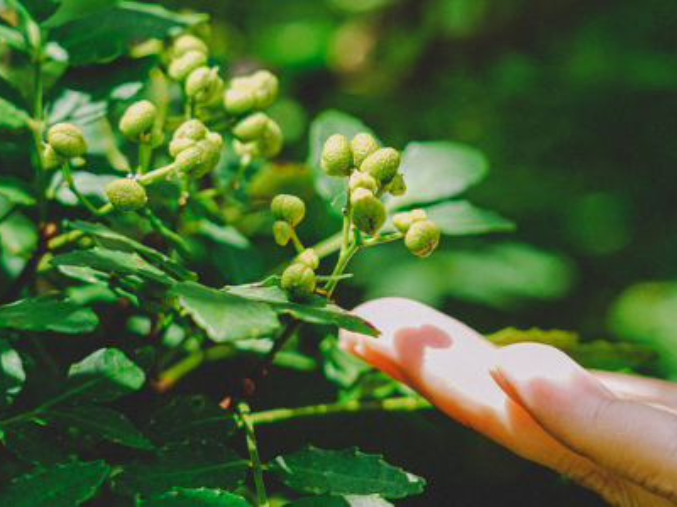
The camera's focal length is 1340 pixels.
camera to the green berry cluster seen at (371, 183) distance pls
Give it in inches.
9
